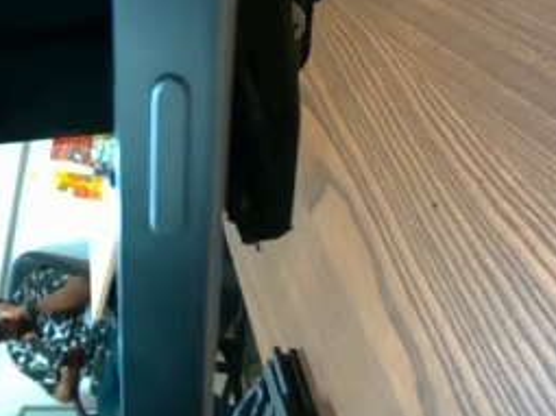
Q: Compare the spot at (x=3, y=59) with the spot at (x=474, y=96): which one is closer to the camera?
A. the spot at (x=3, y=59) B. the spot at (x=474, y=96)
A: A
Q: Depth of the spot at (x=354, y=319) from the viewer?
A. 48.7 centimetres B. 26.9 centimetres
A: A
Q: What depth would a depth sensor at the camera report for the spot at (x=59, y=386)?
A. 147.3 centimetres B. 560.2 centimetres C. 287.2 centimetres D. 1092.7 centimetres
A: C
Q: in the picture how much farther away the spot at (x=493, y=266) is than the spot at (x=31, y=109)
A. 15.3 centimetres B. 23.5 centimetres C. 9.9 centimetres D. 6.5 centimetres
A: B
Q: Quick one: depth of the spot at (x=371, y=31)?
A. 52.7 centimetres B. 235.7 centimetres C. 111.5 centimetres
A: A
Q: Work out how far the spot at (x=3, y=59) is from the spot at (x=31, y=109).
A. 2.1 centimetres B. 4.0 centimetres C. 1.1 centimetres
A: C
